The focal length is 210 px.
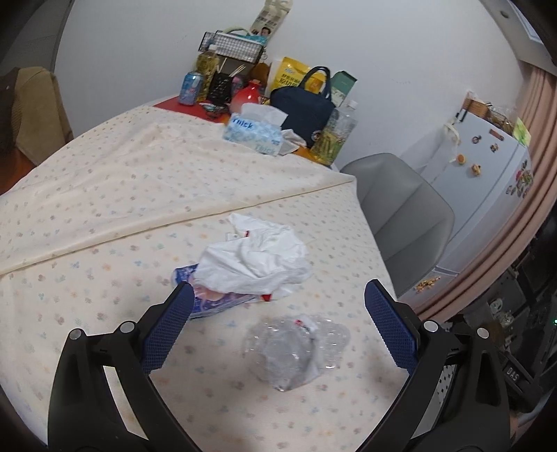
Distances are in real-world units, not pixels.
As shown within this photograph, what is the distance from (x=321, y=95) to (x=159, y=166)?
2.173 ft

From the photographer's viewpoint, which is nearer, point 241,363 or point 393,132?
point 241,363

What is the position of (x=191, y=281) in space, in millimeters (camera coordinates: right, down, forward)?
(-82, 55, 183)

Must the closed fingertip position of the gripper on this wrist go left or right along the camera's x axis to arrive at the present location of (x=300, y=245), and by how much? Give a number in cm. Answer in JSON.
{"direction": "right", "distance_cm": 2.9}

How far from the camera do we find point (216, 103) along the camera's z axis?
0.719 meters

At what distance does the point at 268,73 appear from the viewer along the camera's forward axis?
78.0 cm

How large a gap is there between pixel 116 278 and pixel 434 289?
1.579m

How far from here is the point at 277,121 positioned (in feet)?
1.591

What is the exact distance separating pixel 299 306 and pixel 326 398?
117 millimetres

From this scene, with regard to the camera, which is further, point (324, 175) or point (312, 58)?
point (312, 58)

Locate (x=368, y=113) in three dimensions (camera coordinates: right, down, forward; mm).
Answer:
(472, -575, 946)

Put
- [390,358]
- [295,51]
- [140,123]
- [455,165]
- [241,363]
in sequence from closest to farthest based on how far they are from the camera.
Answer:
[241,363] → [390,358] → [140,123] → [295,51] → [455,165]

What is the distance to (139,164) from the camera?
0.278 metres

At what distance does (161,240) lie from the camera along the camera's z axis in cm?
22.1

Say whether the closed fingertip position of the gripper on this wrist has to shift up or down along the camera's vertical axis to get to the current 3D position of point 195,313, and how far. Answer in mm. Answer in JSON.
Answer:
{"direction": "down", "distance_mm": 44}

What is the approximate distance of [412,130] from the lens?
987 mm

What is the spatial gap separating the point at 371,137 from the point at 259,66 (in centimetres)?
69.5

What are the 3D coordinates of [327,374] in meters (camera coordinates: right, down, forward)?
(0.053, 0.164, 0.185)

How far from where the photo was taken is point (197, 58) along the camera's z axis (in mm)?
569

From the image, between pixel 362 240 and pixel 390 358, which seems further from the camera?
pixel 362 240

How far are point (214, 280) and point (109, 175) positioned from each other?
0.231 meters

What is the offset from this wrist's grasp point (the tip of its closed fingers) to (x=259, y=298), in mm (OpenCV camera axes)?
(-21, 49, 95)

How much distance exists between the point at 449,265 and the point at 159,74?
1.870 metres

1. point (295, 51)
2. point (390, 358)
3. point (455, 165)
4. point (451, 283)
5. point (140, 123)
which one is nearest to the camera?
point (390, 358)

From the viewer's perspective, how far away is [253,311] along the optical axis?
21.2 centimetres

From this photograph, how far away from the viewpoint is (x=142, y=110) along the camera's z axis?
0.442 meters

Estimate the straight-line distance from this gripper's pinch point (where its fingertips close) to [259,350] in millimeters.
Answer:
104
